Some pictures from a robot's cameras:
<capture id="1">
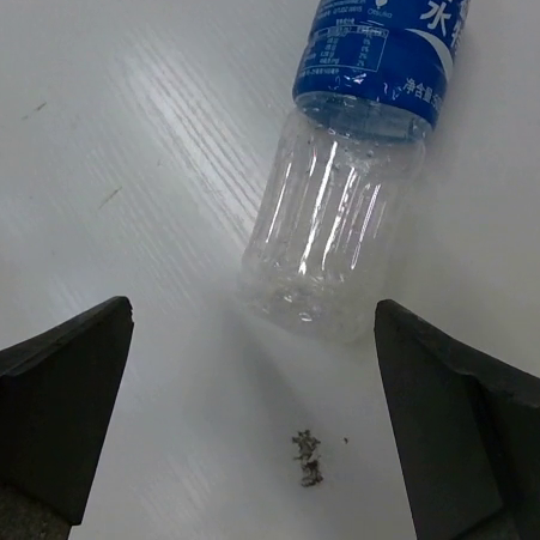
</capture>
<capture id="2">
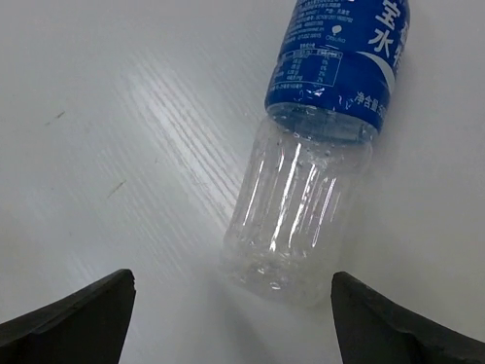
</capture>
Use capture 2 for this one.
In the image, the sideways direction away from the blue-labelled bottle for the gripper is left.
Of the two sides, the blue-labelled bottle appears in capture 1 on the right.
